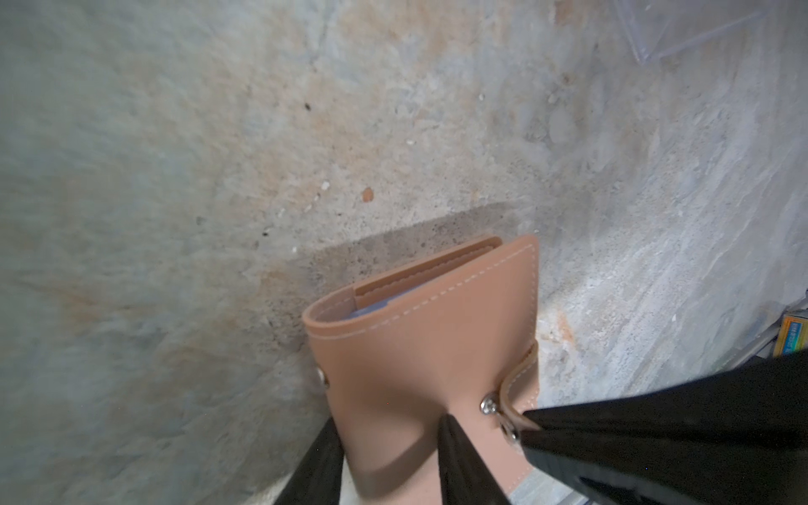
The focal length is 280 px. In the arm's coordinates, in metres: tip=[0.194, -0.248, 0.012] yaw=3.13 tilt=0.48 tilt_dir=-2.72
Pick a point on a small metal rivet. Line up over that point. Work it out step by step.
Small metal rivet: at (489, 407)
Going straight down, the gripper lands at: (387, 432)
Gap right in the image ~ 0.038 m
Gap up in the image ~ 0.000 m
Image right, in the arm's axes = (cos(yaw), sin(yaw)) = (cos(3.13), sin(3.13)) = (-1.000, 0.012)
Image up, in the arm's axes = (-sin(yaw), cos(yaw)) = (-0.012, -1.000)
Move = gap right * image right + gap up * image up = 0.038 * (-1.000, 0.012) + 0.000 * (-0.012, -1.000) = (-0.038, 0.000) m
New position = tip + move = (0.194, -0.248) + (-0.038, 0.000) = (0.156, -0.248) m
Distance to move = sqrt((-0.038)**2 + 0.000**2) = 0.038 m
Already lined up (within 0.02 m)? 0.038 >= 0.02, so no
